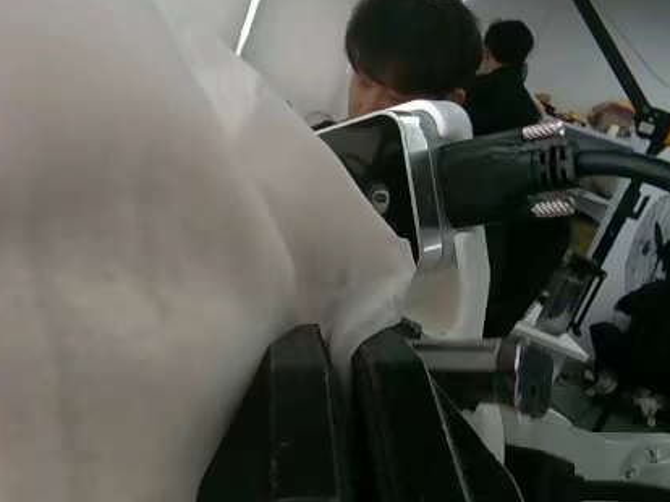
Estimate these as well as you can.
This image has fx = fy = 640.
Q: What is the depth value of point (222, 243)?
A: I'd say 0.078m.
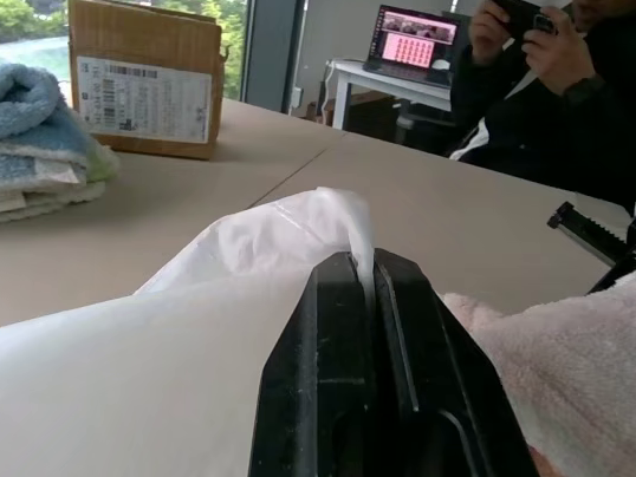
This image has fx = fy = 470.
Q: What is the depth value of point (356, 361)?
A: I'd say 0.062m.
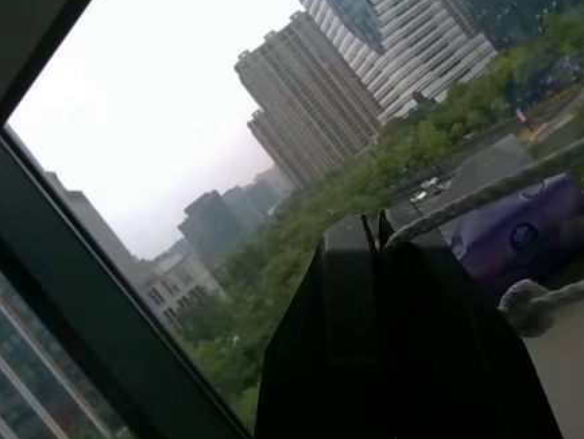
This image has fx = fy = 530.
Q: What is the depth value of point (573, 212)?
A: I'd say 0.518m.
